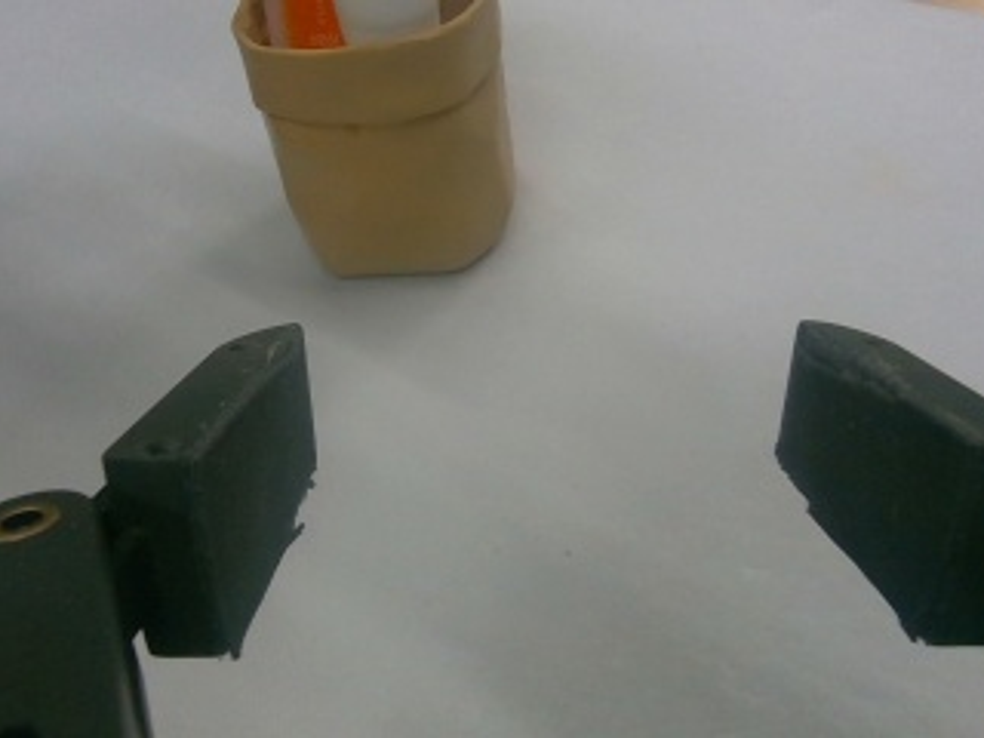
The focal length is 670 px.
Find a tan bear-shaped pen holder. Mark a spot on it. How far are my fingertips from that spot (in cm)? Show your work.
Where the fingertips would meet: at (553, 407), depth ≈ 11.2 cm
Tan bear-shaped pen holder: at (385, 112), depth ≈ 16.1 cm
Ahead = object depth - fingertip depth = 16.1 - 11.2 = 4.9 cm
Right of the fingertips ≈ -3.6 cm
Down from the fingertips ≈ -6.9 cm
Straight-line distance = √(ahead² + right² + down²) = √(4.9² + (-3.6)² + (-6.9)²) = 9.2 cm
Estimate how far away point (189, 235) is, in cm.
23.2
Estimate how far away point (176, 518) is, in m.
0.067
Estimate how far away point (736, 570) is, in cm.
14.9
